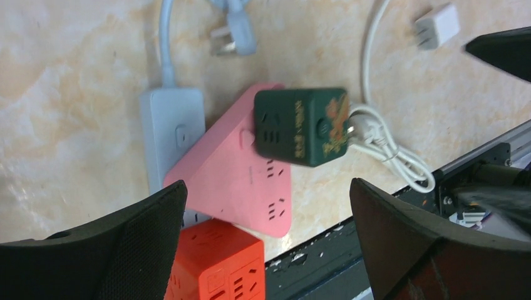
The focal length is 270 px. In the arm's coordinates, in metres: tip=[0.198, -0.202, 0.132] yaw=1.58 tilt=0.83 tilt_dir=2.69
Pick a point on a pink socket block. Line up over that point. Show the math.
Pink socket block: at (238, 182)
Going straight down, the gripper lands at: (230, 162)
Gap right in the picture ≈ 0.008 m
Gap up in the picture ≈ -0.018 m
Picture right, in the arm's axes = (cos(yaw), sin(yaw)) = (cos(1.58), sin(1.58)) = (-0.009, 1.000)
Picture up, in the arm's axes = (-sin(yaw), cos(yaw)) = (-1.000, -0.009)
Move = gap right × picture right + gap up × picture up = 0.008 × (-0.009, 1.000) + (-0.018) × (-1.000, -0.009) = (0.018, 0.008) m
Target = tip + move = (0.198, -0.202) + (0.018, 0.008) = (0.216, -0.194) m
Distance to move = √(0.018² + 0.008²) = 0.01970 m
Lined up before the move (within 0.02 m)? 0.01970 < 0.02, so yes
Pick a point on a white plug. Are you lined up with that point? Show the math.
White plug: at (438, 27)
Going straight down, the gripper lands at: (230, 162)
Gap right in the picture ≈ 0.267 m
Gap up in the picture ≈ 0.141 m
Picture right, in the arm's axes = (cos(yaw), sin(yaw)) = (cos(1.58), sin(1.58)) = (-0.009, 1.000)
Picture up, in the arm's axes = (-sin(yaw), cos(yaw)) = (-1.000, -0.009)
Move = gap right × picture right + gap up × picture up = 0.267 × (-0.009, 1.000) + 0.141 × (-1.000, -0.009) = (-0.143, 0.266) m
Target = tip + move = (0.198, -0.202) + (-0.143, 0.266) = (0.055, 0.064) m
Distance to move = √((-0.143)² + 0.266²) = 0.302 m
Lined up (within 0.02 m)? 0.302 ≥ 0.02, so no
